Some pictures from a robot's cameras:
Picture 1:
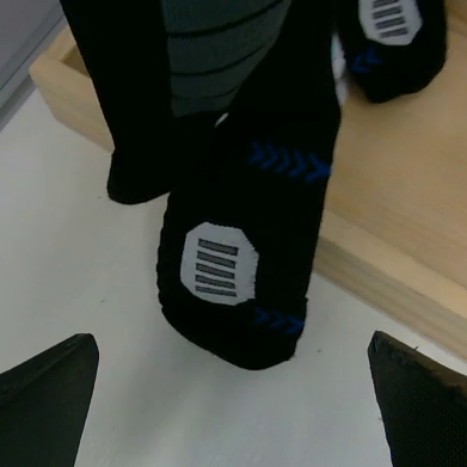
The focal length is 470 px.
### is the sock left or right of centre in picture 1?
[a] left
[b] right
[b]

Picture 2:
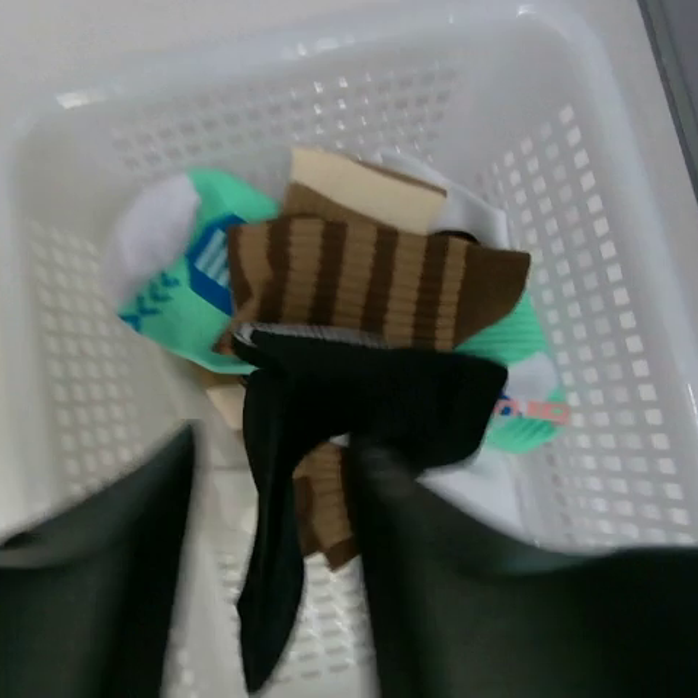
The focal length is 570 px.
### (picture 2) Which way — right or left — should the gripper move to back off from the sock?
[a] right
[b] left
[a]

